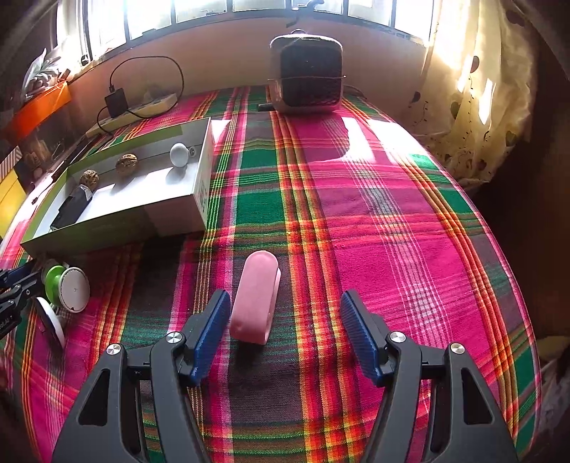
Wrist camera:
What's the minimum gripper opening that fits around the pink case located at (254,304)? (in centimeters) Roughly is fine. 2 cm
distance camera the white ball located at (179,151)
(in centimeters) Roughly is fine. 19 cm
Find the real distance, not the image one, between the pink case located at (254,304) and the white ball located at (179,151). (in centimeters) Roughly is fine. 18 cm
